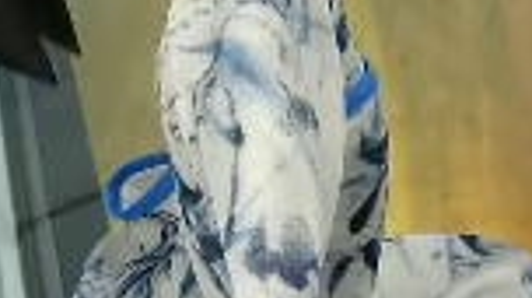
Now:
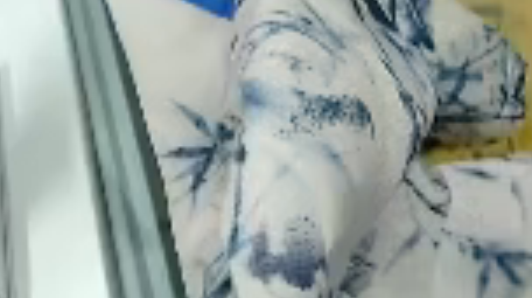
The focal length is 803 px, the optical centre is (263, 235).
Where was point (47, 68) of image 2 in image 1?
out of view
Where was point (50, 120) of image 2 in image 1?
out of view
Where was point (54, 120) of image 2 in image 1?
out of view
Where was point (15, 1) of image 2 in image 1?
out of view
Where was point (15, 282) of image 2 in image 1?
out of view
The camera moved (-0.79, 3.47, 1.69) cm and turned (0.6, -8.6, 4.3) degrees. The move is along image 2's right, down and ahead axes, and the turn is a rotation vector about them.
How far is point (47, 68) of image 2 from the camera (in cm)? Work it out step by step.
In image 1: out of view, so can't triangulate
Depth by eye ≈ 77.9 cm
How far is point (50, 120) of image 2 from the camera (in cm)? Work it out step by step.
In image 1: out of view, so can't triangulate
Depth by eye ≈ 72.4 cm
